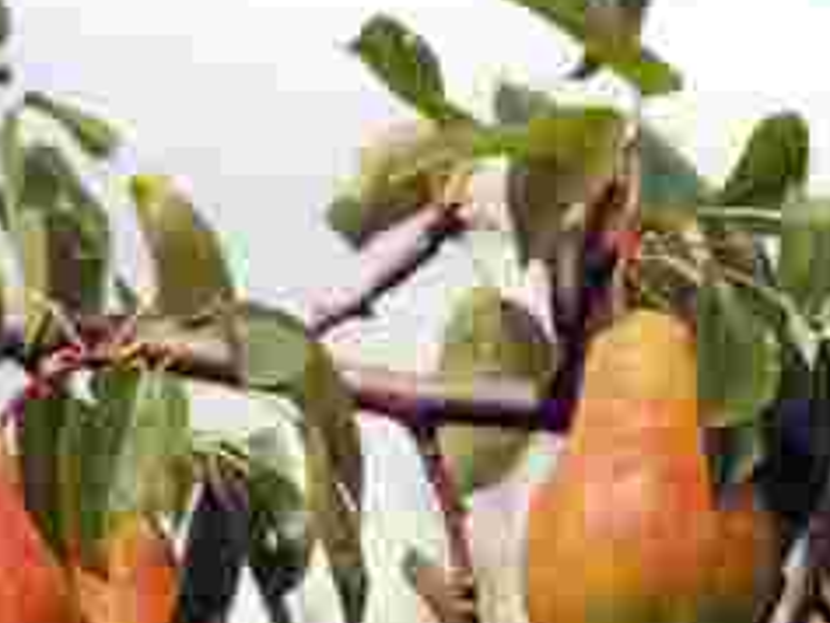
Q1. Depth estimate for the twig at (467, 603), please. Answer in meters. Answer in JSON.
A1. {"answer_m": 1.250}

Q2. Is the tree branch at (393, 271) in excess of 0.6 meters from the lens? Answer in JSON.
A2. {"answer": true}

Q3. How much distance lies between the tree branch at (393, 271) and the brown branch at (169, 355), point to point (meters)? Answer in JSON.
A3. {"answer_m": 0.102}

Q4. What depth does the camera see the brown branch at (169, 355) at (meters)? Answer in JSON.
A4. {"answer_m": 1.184}

